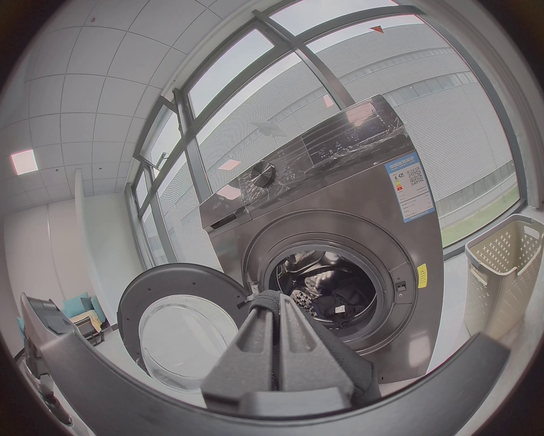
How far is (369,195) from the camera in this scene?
0.23 metres

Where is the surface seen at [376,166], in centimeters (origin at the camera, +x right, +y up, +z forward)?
(18.1, 8.9, 21.6)

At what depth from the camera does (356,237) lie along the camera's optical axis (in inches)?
10.49

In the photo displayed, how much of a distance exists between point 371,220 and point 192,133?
6.571 feet

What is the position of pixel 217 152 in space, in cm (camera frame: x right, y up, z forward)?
(-59.1, 69.3, 143.9)

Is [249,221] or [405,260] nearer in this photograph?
[405,260]

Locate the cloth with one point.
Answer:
(345, 358)

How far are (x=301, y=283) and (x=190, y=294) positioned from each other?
0.52 meters

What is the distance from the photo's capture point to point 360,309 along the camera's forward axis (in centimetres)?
35.7

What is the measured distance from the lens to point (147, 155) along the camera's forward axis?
2.15 meters

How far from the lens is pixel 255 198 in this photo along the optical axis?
1.119ft

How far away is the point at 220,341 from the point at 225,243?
11.12 inches

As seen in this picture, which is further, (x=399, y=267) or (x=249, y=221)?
(x=249, y=221)

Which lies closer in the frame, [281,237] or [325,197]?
[325,197]

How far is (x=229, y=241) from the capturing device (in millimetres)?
430

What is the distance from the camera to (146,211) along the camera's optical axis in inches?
104.00

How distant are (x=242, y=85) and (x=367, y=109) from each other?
151.2cm

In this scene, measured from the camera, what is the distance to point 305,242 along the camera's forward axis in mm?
318
